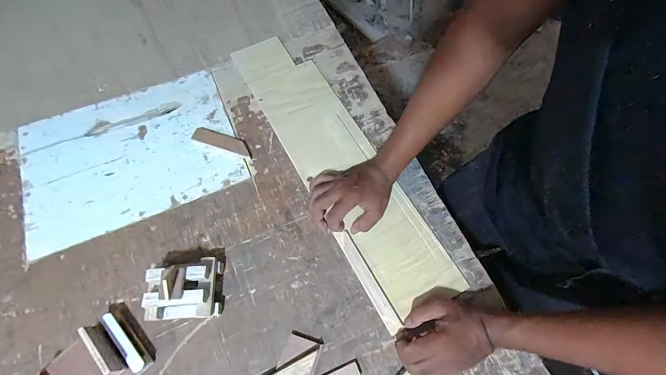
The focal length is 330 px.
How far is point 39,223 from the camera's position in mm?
532

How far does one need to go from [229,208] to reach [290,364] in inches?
10.25

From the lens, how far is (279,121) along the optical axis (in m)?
0.620

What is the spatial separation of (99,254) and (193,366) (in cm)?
23.4

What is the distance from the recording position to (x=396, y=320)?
1.551ft

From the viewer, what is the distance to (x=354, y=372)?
454 mm

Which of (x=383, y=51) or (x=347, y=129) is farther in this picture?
(x=383, y=51)

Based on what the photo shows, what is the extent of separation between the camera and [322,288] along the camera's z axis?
50.5 centimetres

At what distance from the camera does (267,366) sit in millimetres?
461

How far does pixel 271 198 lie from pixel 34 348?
39.3 cm

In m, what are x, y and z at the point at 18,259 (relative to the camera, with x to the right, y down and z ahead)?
(-0.486, 0.112, 0.509)

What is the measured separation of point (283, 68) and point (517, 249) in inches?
21.29

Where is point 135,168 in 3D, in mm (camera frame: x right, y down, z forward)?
(-349, -34, 580)

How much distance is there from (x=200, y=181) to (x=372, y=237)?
0.312 meters

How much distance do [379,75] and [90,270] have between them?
1.507m

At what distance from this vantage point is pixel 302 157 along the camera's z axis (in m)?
0.583

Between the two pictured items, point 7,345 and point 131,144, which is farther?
point 131,144

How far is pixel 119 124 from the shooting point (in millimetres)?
621

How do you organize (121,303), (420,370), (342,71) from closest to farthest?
(420,370), (121,303), (342,71)

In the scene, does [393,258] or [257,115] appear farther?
[257,115]

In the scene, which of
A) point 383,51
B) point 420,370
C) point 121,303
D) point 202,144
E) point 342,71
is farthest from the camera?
point 383,51

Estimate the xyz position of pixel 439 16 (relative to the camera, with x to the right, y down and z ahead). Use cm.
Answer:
(57.8, -92.4, 177.7)

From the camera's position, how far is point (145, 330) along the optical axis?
1.562 feet
